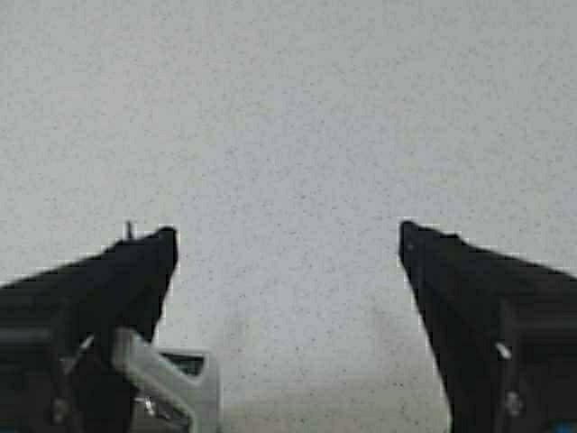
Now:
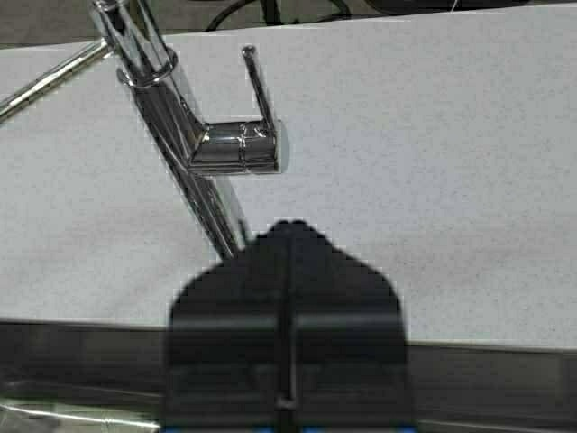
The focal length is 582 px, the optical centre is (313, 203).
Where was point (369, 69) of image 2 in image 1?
[309, 71]
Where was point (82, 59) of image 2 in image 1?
out of view
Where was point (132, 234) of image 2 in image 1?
out of view
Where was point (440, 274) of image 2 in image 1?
out of view
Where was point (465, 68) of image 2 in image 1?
[449, 70]
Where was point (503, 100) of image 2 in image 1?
[507, 128]
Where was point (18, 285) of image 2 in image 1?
out of view
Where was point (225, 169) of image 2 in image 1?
out of view
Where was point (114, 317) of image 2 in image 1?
out of view
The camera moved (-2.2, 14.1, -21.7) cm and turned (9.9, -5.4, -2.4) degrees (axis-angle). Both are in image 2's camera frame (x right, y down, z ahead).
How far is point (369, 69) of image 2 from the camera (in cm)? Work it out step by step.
In image 1: (309, 71)
Lens distortion: small
Without the rotation = (309, 71) rotated by (-9.9, 5.4, 2.4) degrees = (367, 175)
Shift in y = 175 - 69 = 106 px
Pixels from centre = 175 - 203 = -28 px
Depth = (focal length × move down - pixels from centre × move ahead) / shift = (582 × 14.1 - (-28) × (-21.7)) / 106 = (8206.2 - 607.6) / 106 = 7598.6 / 106 = 71.7 cm
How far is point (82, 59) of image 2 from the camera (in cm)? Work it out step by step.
In image 1: out of view, so can't triangulate
Estimated depth ≈ 32.2 cm
